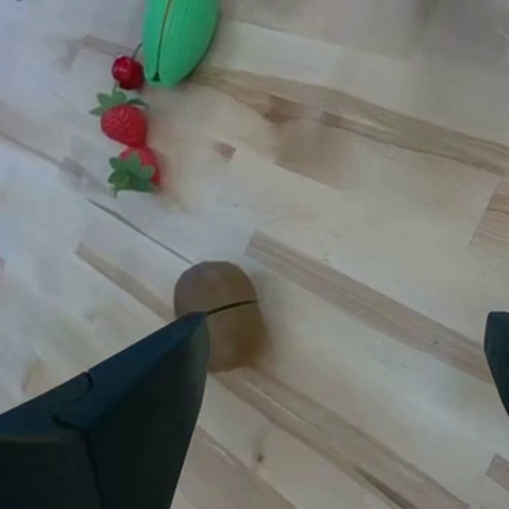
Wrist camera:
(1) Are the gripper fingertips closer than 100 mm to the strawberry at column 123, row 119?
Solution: No.
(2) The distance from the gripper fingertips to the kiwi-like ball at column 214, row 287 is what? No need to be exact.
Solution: 167 mm.
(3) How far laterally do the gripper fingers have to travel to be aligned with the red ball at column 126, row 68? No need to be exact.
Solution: Left: 162 mm.
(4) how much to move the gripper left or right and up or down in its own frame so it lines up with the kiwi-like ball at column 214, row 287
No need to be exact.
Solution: Left: 70 mm, down: 55 mm.
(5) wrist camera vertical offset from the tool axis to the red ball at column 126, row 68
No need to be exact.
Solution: Up: 64 mm.
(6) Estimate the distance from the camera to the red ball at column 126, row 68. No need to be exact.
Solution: 360 mm.
